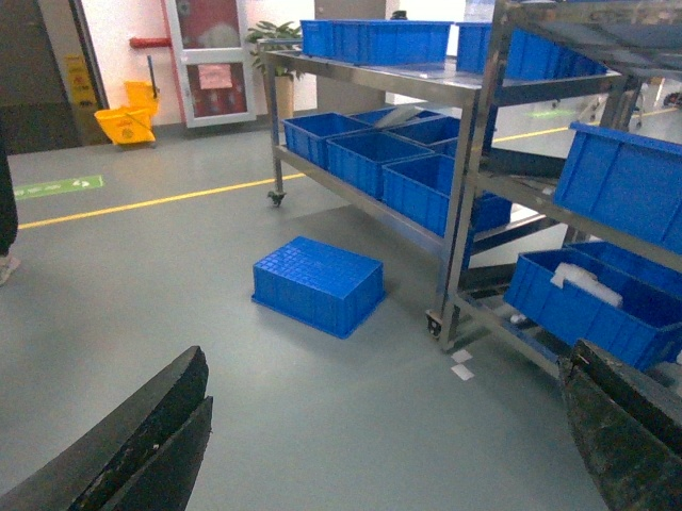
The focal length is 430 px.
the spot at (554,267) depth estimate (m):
1.4
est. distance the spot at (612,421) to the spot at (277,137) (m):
2.6
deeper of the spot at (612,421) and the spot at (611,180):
spot at (611,180)
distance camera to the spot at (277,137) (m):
2.5
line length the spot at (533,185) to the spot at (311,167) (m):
1.2
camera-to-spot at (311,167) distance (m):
2.2
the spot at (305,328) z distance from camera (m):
1.7
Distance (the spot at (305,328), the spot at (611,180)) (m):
1.1
